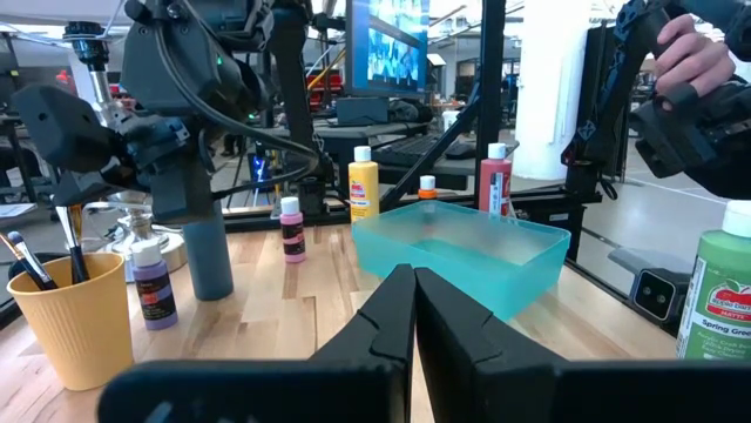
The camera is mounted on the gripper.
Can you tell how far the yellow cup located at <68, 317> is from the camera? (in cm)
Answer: 32.2 centimetres.
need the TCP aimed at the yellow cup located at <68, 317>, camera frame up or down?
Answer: Down.
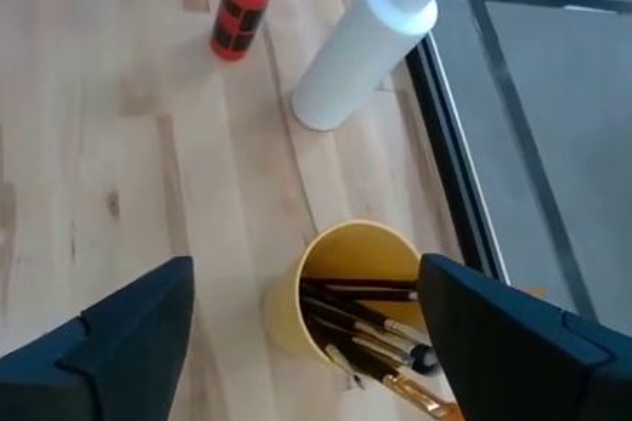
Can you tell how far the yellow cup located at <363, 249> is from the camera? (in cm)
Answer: 27.4 centimetres.
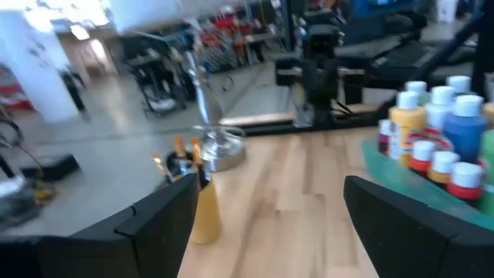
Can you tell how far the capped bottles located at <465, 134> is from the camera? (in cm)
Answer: 33.9 centimetres.
